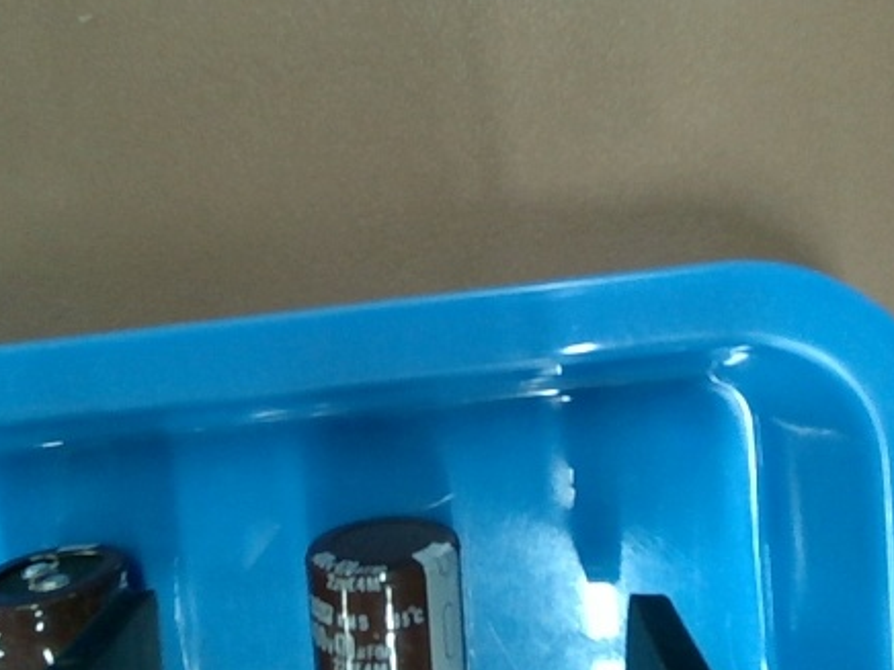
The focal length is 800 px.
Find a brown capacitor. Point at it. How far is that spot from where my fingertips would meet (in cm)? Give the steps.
Where the fingertips would meet: pixel (393, 636), depth ≈ 16.4 cm
Brown capacitor: pixel (390, 658), depth ≈ 14.3 cm
Ahead = object depth - fingertip depth = 14.3 - 16.4 = -2.1 cm
Right of the fingertips ≈ 0.1 cm
Down from the fingertips ≈ -0.4 cm
Distance = √(ahead² + right² + down²) = √((-2.1)² + 0.1² + (-0.4)²) = 2.1 cm
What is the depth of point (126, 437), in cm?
16.8
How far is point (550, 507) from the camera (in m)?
0.17
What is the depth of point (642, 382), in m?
0.16
